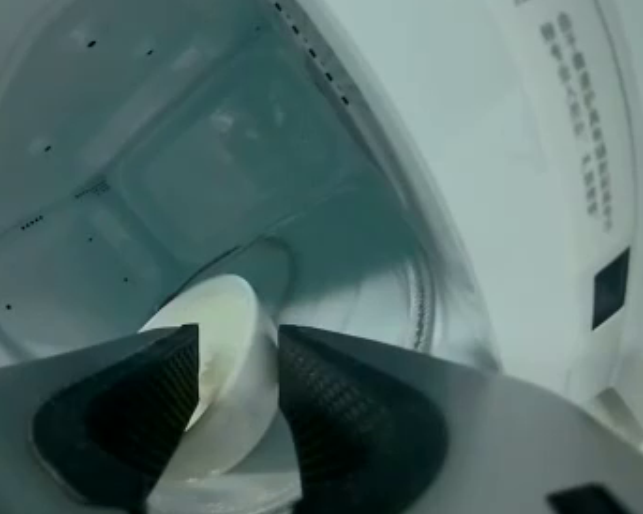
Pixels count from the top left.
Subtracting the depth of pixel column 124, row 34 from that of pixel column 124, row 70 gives 5 cm.
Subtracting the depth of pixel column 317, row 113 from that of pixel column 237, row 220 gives 6 cm.
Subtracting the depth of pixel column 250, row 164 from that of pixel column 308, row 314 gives -11 cm.
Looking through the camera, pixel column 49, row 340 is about 18 cm away.
